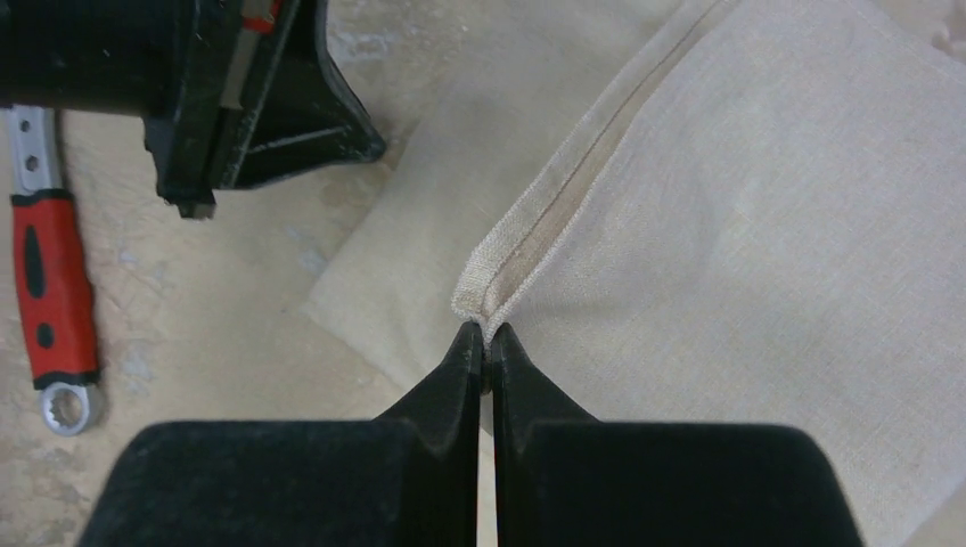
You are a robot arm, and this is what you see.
Could you tell me how long the red handle @ (55, 295) is in the real world?
Answer: 105 millimetres
Find the distance between the red handle @ (55, 295) and the camera.
Answer: 263 millimetres
